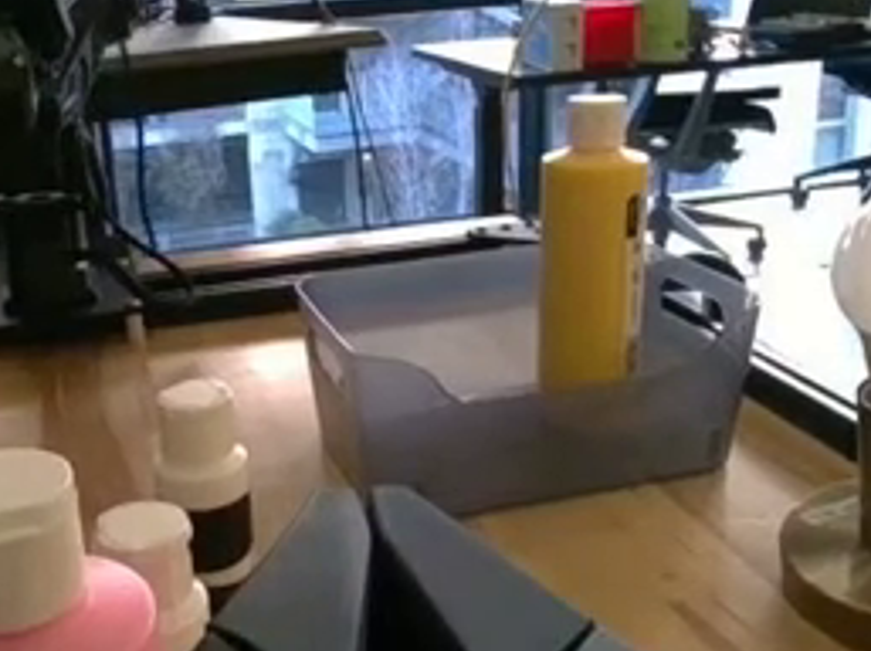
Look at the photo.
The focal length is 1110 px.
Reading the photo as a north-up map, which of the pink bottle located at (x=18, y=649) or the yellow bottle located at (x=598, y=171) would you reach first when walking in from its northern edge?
the yellow bottle
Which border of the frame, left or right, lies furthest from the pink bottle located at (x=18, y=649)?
right
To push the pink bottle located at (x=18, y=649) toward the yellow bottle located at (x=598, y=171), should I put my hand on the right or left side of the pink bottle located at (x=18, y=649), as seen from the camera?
left
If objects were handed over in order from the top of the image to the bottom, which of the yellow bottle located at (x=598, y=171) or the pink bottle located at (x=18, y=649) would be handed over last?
the pink bottle
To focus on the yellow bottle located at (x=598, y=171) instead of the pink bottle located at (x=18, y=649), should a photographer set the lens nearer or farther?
farther
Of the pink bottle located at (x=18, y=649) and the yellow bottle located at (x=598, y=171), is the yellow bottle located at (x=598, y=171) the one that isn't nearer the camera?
yes
